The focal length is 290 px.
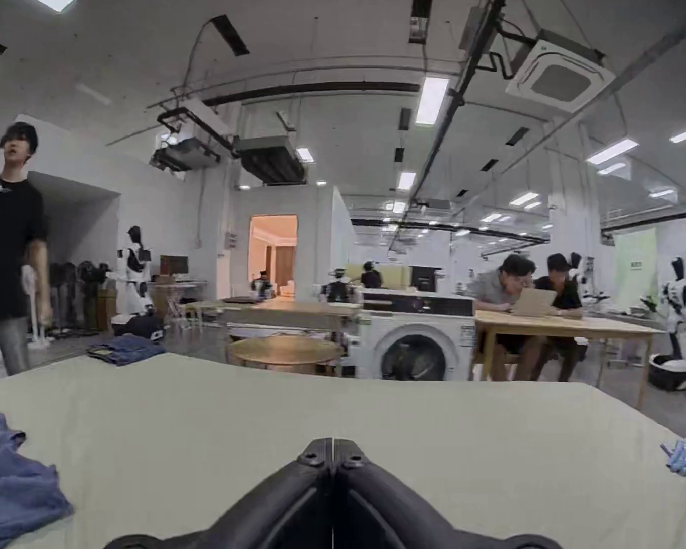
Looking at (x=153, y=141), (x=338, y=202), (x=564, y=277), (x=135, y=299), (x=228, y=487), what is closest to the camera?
(x=228, y=487)

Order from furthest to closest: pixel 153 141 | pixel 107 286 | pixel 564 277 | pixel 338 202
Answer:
pixel 338 202 > pixel 153 141 > pixel 107 286 > pixel 564 277

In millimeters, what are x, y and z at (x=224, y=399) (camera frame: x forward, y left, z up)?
(648, 306, -315)

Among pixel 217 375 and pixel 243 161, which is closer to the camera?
pixel 217 375

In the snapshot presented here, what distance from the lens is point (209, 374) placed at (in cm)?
82.4

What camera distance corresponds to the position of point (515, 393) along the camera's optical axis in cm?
77.1

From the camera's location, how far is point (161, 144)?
4857 mm

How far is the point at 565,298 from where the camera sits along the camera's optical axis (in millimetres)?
1897

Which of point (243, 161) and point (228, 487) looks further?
point (243, 161)

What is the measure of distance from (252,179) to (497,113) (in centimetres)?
619.5

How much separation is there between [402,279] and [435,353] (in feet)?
21.084

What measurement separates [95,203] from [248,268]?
365.7 cm

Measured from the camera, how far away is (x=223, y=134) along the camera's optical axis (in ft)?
14.551

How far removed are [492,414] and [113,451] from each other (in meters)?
0.860

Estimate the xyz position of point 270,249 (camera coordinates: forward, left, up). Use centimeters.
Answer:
(683.4, 174.8, 64.3)

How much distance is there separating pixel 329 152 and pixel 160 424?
29.741 ft

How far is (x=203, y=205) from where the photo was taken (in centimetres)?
582.0

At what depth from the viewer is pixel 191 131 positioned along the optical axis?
488.5cm

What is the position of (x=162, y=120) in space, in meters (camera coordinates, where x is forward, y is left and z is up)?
(4.030, 3.123, 2.890)

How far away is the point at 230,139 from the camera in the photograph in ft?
18.364

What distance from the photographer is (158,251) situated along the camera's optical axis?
4.837 metres

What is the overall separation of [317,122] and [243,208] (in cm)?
299.5

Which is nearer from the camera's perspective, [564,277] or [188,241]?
[564,277]
